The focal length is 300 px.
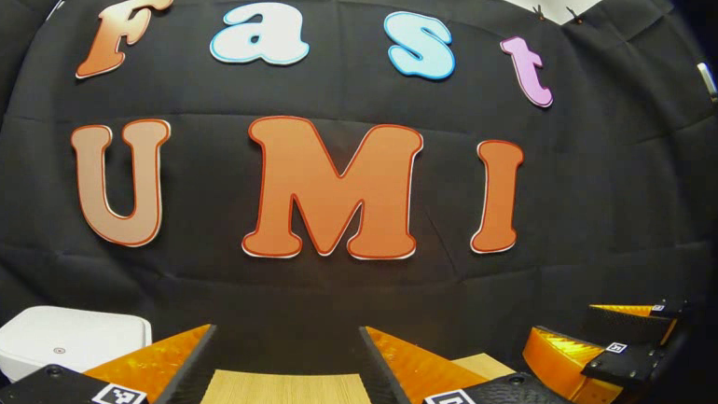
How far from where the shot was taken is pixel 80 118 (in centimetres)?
49.3

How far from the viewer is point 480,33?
71.8cm

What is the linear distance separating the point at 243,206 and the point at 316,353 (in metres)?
0.45

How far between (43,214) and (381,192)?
869 millimetres

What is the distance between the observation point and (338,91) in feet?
2.16

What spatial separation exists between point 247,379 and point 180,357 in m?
0.70

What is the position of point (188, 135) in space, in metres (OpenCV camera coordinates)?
(-0.368, -0.166, 0.562)

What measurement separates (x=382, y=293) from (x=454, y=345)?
28.0 cm

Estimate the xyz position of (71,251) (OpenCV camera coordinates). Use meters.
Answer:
(-0.704, 0.162, 0.480)

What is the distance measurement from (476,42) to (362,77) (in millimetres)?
398

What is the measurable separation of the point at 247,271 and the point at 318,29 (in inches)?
27.66

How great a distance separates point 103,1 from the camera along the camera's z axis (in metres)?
0.51

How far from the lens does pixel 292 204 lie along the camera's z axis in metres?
0.61

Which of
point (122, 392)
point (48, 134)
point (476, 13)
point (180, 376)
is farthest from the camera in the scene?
point (476, 13)

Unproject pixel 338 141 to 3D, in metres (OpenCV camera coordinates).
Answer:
(-0.041, -0.149, 0.634)

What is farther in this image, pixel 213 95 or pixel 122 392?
pixel 213 95

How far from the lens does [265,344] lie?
2.023 ft

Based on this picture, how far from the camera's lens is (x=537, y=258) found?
0.74 meters

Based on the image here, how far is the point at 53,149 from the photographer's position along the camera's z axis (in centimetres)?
46.3

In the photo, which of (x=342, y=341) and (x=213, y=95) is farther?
(x=342, y=341)

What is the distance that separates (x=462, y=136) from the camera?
2.152ft

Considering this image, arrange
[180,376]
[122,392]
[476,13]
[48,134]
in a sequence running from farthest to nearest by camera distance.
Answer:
1. [476,13]
2. [48,134]
3. [180,376]
4. [122,392]

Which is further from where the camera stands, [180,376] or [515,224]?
[515,224]
